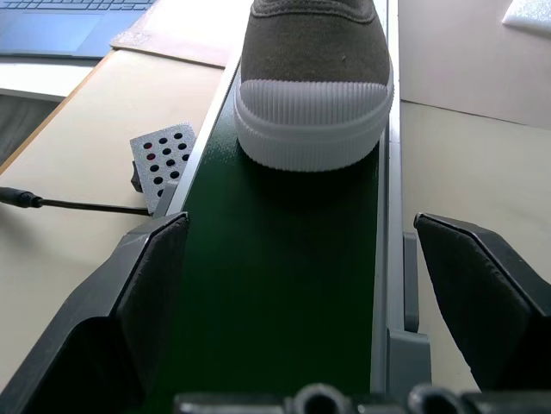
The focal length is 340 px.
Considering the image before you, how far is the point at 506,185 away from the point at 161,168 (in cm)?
20.9

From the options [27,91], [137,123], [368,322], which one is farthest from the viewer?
[27,91]

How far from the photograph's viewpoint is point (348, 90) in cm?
12.2

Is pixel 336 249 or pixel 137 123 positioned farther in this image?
pixel 137 123

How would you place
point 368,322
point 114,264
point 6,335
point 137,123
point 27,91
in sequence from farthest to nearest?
point 27,91, point 137,123, point 6,335, point 368,322, point 114,264

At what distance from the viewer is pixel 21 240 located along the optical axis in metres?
0.185

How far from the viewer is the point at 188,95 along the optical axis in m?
0.236

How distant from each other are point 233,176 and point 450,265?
0.317 feet

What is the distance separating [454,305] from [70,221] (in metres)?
0.192

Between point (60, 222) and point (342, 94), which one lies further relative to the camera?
point (60, 222)

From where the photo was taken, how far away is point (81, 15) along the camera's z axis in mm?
370

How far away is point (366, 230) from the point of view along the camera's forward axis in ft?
0.434

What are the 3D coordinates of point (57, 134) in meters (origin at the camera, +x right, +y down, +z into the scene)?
(-0.147, -0.052, 0.225)

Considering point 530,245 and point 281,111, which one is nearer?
point 281,111

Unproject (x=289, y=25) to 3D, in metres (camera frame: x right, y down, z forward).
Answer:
(0.006, -0.072, 0.129)

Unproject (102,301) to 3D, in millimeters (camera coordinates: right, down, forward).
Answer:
(-30, 16, 60)

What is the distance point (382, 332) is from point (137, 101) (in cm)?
21.6

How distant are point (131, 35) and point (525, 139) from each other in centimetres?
31.8

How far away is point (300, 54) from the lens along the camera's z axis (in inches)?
5.01

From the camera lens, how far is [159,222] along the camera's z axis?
86 mm

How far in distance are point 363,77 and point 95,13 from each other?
378 mm

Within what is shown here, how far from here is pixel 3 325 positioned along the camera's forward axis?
0.160 m

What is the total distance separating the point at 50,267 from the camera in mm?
175
